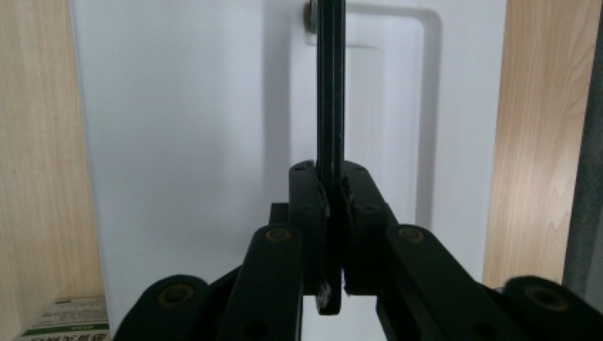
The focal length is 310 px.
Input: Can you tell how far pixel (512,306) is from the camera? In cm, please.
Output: Depth: 5.6 cm.
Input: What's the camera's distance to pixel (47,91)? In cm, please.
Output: The depth is 23.1 cm.
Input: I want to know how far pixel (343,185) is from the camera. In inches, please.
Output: 3.7 in from the camera.
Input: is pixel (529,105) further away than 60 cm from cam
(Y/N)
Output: N.
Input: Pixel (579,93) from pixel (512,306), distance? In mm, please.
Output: Just about 379 mm.
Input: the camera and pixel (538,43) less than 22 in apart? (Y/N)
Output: Y.
